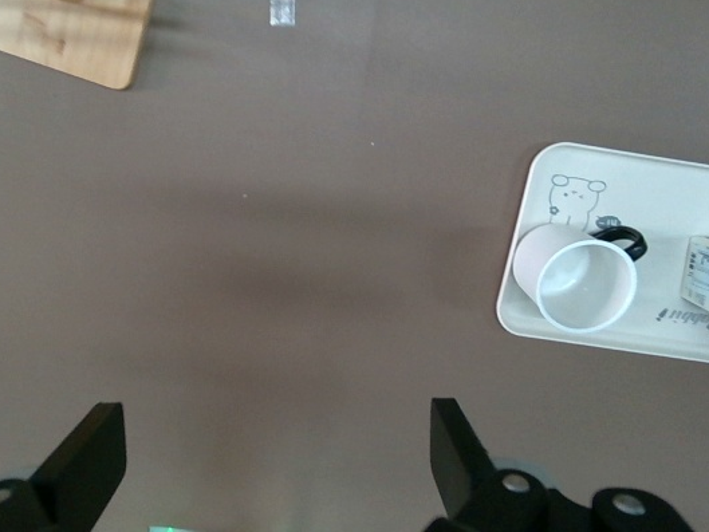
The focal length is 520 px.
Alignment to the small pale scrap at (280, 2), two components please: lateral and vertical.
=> left 2.3 cm / up 24.4 cm
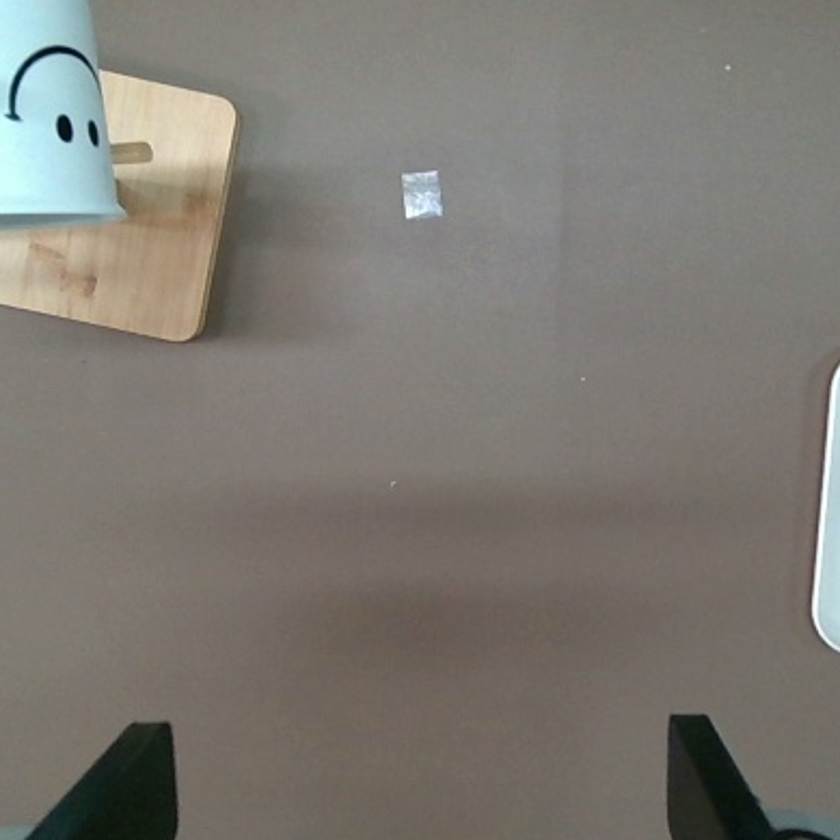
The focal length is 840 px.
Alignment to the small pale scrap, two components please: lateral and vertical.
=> left 2.8 cm / up 18.4 cm
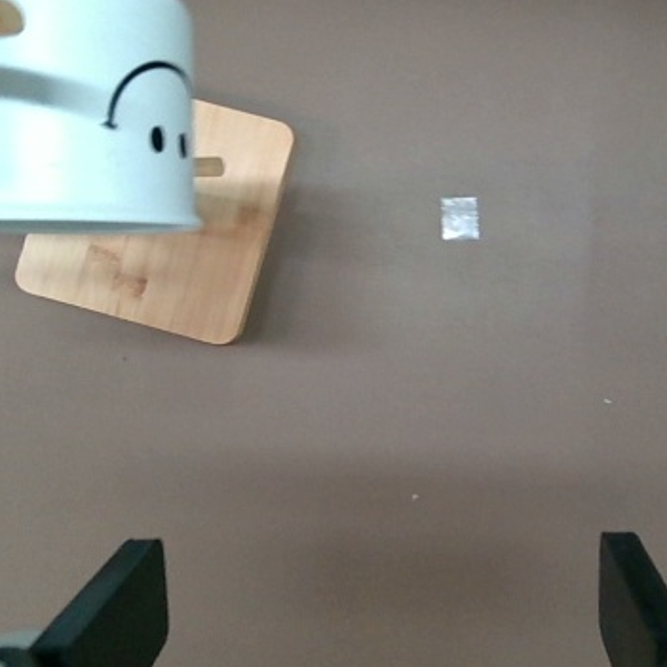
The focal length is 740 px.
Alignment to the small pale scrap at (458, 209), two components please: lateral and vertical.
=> right 2.7 cm / up 7.6 cm
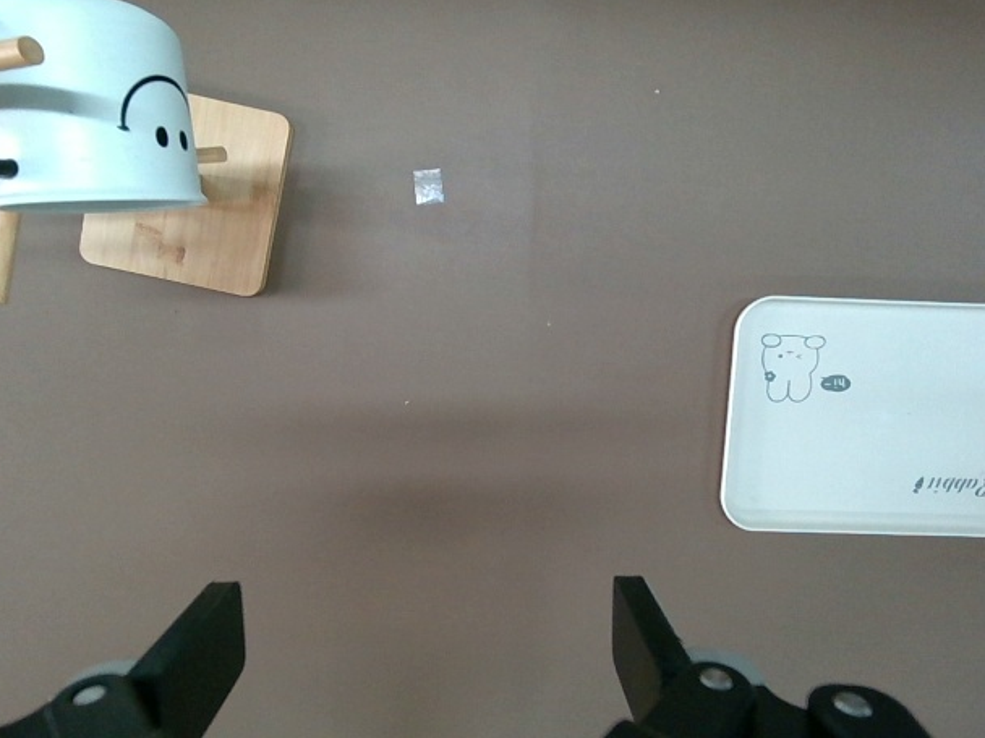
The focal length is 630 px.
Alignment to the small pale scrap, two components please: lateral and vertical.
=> left 2.8 cm / up 18.4 cm
